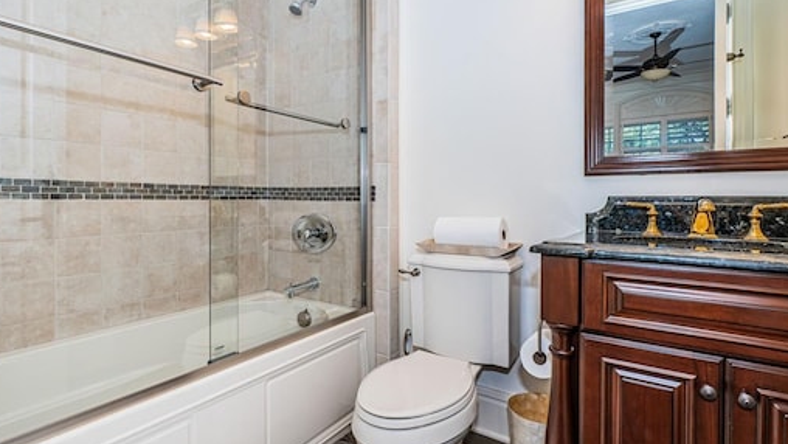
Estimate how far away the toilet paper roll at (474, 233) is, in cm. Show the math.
Edges: (432, 231), (506, 231)
True span: about 28.3 cm
Span in the image = 506 - 432 = 74 px
Focal length: about 390 px
Depth = focal length * true span / span in the image = 390 * 28.3 / 74 = 149.1 cm
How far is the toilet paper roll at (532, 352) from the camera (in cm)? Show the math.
Edges: (543, 327), (543, 380)
True span: about 18.7 cm
Span in the image = 380 - 327 = 53 px
Depth = focal length * true span / span in the image = 390 * 18.7 / 53 = 137.6 cm
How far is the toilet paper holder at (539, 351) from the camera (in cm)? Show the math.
Edges: (540, 321), (540, 365)
True span: about 15.7 cm
Span in the image = 365 - 321 = 44 px
Depth = focal length * true span / span in the image = 390 * 15.7 / 44 = 139.2 cm
